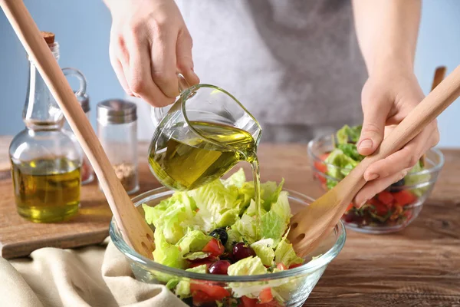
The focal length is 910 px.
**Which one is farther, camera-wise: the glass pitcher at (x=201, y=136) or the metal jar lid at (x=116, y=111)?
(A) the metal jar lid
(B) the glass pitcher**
A

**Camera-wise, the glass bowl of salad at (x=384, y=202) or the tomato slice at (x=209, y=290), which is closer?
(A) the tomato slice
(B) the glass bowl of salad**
A

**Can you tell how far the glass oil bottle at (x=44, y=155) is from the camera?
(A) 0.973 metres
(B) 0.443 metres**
A

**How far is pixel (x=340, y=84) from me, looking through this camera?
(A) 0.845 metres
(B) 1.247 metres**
B

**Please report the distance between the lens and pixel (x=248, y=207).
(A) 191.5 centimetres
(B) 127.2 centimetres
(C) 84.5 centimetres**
C

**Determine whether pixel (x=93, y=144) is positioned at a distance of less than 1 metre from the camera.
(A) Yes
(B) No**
A

